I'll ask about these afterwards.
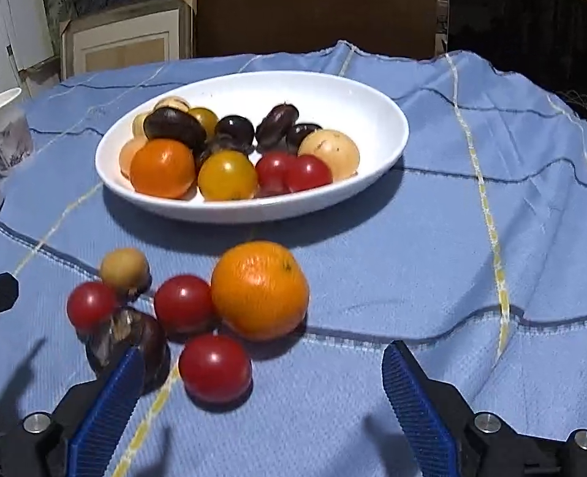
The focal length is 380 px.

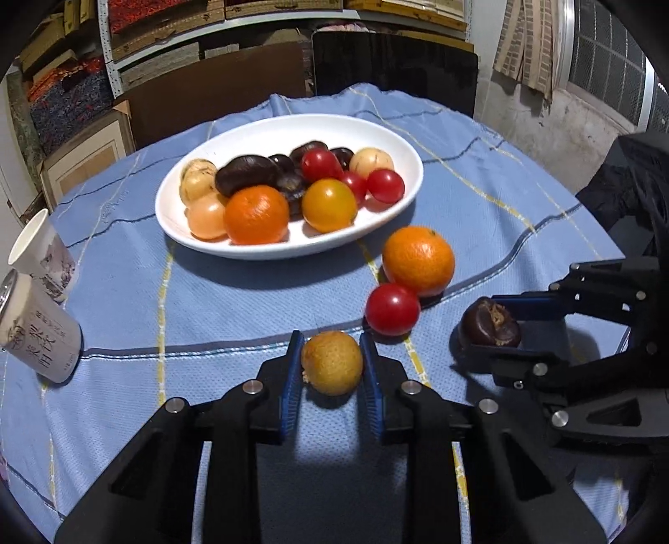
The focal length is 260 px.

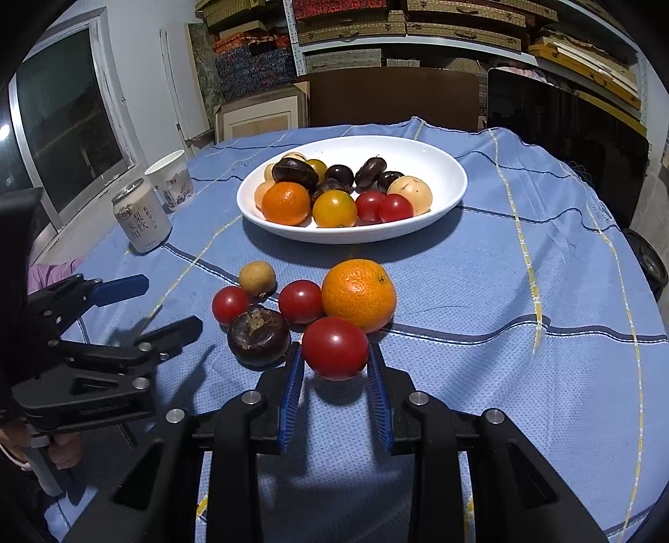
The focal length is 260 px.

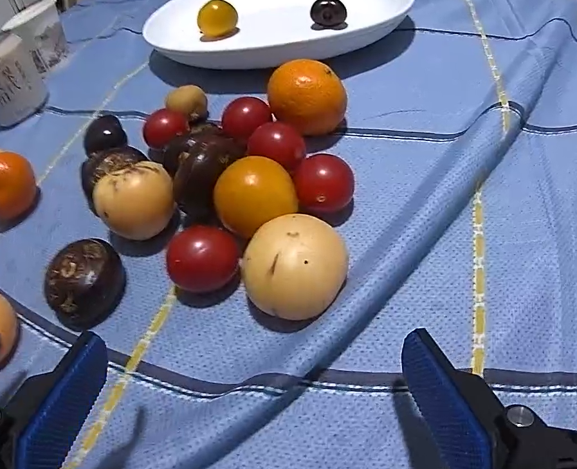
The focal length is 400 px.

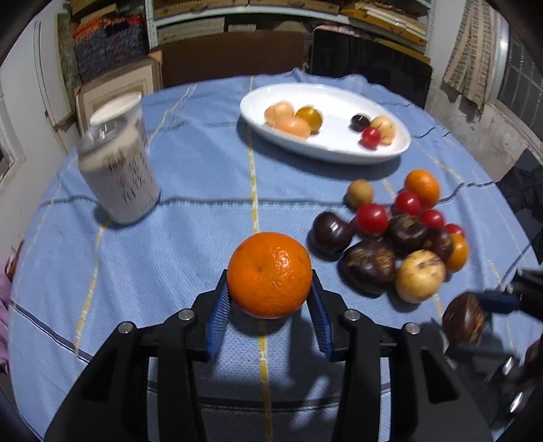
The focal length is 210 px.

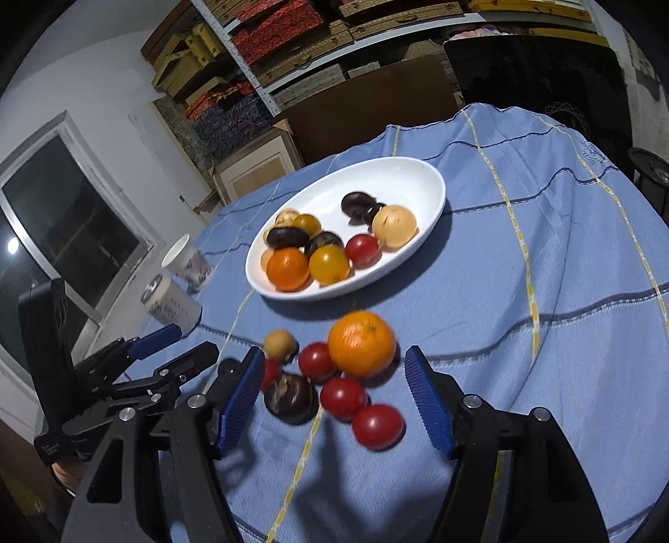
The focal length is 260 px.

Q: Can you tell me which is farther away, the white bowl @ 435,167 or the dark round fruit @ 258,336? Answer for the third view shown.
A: white bowl
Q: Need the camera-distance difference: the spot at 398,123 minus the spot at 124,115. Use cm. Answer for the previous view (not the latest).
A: 9.7
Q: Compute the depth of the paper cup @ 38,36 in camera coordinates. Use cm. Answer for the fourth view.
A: 34.1
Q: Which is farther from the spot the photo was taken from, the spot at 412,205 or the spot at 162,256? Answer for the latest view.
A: spot at 162,256
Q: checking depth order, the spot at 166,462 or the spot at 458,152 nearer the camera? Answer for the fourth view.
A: spot at 166,462
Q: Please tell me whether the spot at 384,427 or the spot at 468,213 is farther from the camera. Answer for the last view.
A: spot at 468,213
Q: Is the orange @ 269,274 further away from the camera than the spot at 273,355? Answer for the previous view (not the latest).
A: no
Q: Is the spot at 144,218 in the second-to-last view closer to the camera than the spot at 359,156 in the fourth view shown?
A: yes
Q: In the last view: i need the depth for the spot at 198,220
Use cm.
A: 143.3
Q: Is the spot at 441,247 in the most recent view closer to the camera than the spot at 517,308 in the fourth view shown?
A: no
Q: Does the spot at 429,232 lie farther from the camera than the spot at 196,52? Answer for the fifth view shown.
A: no
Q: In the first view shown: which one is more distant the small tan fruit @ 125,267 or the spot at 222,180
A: spot at 222,180
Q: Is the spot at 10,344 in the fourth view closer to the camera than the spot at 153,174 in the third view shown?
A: yes
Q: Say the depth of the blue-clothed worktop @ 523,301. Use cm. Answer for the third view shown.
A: 14.5
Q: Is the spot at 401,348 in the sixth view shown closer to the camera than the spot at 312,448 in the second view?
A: no
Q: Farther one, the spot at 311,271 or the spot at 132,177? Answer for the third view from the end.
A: spot at 132,177
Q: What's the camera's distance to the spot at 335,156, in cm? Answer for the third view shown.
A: 34.7
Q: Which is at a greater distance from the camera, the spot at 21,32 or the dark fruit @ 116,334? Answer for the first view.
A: spot at 21,32
